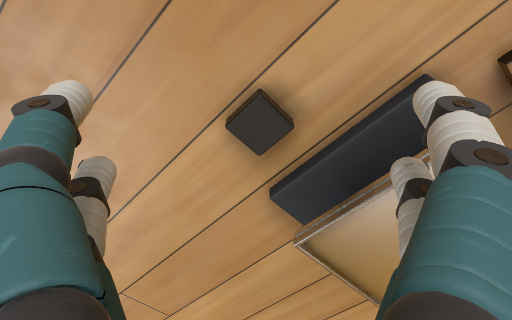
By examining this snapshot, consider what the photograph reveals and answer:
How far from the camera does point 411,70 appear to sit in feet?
0.850

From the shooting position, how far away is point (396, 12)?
0.234 m

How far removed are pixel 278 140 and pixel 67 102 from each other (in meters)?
0.195

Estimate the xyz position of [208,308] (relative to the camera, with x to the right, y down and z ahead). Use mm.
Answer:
(-74, 232, 473)

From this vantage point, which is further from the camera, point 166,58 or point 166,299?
point 166,299

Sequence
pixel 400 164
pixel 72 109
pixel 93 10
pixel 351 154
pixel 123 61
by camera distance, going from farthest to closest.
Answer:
pixel 351 154 → pixel 123 61 → pixel 93 10 → pixel 400 164 → pixel 72 109

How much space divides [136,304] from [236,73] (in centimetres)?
40.0

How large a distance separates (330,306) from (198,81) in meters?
0.393

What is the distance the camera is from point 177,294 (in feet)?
1.484

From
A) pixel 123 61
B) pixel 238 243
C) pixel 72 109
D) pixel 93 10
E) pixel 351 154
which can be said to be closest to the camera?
pixel 72 109

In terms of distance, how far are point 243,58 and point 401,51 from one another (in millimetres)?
131

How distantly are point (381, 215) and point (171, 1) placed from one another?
24.2cm

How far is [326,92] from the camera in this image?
271 millimetres

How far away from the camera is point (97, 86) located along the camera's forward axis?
270 millimetres

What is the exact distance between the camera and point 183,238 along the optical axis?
382mm

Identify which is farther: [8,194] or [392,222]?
[392,222]

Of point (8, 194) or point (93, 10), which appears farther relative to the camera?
point (93, 10)

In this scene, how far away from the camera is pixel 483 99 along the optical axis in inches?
10.76

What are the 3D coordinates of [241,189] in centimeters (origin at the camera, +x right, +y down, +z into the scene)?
(-1.6, 3.3, 33.6)

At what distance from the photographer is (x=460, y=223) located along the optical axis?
0.055 meters

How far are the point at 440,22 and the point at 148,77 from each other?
0.243 metres

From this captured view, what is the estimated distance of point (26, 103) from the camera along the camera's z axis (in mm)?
101

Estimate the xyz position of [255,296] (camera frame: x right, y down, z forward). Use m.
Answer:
(-0.001, 0.204, 0.453)
